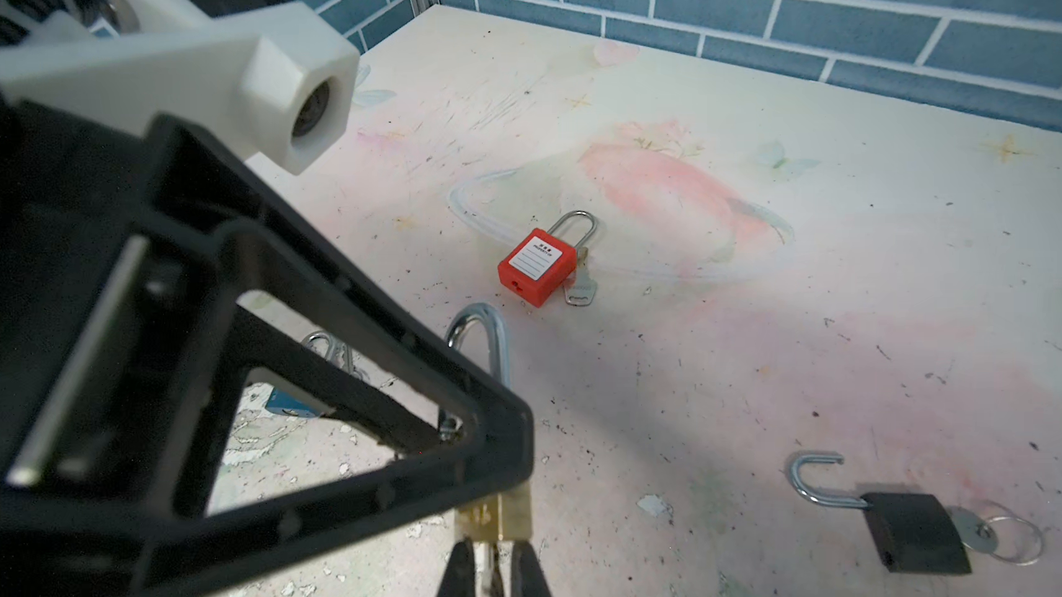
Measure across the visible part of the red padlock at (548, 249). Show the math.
Actual size ~ 4.2 cm
Edges: (530, 233), (572, 272)
Apparent size = sqrt((572 - 530)**2 + (272 - 233)**2) = 57 px
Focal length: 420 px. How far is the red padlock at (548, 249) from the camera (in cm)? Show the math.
Distance from the camera = focal length * actual size / apparent size = 420 * 4.2 / 57 = 30.9 cm
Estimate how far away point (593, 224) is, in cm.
33.2
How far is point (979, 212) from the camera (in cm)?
28.8
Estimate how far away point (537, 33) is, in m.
0.53
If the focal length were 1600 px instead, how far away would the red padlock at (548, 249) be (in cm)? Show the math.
Distance from the camera = focal length * actual size / apparent size = 1600 * 4.2 / 57 = 117.9 cm
